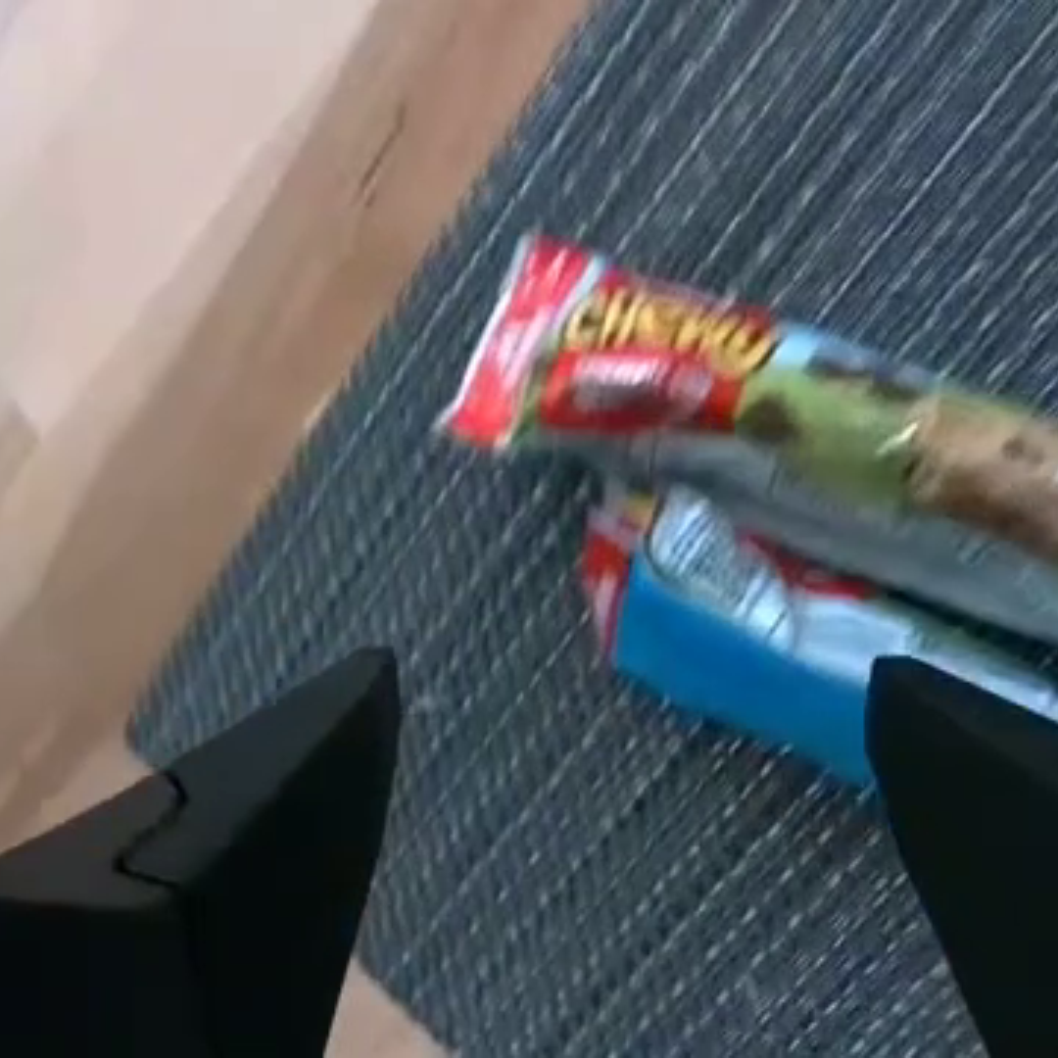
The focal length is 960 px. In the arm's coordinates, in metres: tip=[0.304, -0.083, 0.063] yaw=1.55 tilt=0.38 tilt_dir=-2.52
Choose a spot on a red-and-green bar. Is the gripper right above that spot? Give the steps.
Red-and-green bar: at (883, 468)
Spot straight below the gripper: (692, 646)
Gap right in the image: about 0.027 m
Gap up in the image: about 0.028 m
Image right, in the arm's axes = (cos(yaw), sin(yaw)) = (cos(1.55), sin(1.55)) = (0.021, 1.000)
Image up, in the arm's axes = (-sin(yaw), cos(yaw)) = (-1.000, 0.021)
Move = gap right * image right + gap up * image up = 0.027 * (0.021, 1.000) + 0.028 * (-1.000, 0.021) = (-0.027, 0.028) m
Goal = tip + move = (0.304, -0.083) + (-0.027, 0.028) = (0.277, -0.055) m
Length of the move = sqrt((-0.027)^2 + 0.028^2) = 0.039 m
Lined up (within 0.02 m)? 0.039 >= 0.02, so no
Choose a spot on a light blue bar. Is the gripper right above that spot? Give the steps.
Light blue bar: at (797, 648)
Spot straight below the gripper: (692, 646)
Gap right in the image: about 0.016 m
Gap up in the image: about 0.001 m
Image right, in the arm's axes = (cos(yaw), sin(yaw)) = (cos(1.55), sin(1.55)) = (0.021, 1.000)
Image up, in the arm's axes = (-sin(yaw), cos(yaw)) = (-1.000, 0.021)
Move = gap right * image right + gap up * image up = 0.016 * (0.021, 1.000) + 0.001 * (-1.000, 0.021) = (-0.001, 0.016) m
Goal = tip + move = (0.304, -0.083) + (-0.001, 0.016) = (0.303, -0.067) m
Length of the move = sqrt((-0.001)^2 + 0.016^2) = 0.016 m
Lined up (within 0.02 m)? 0.016 < 0.02, so yes
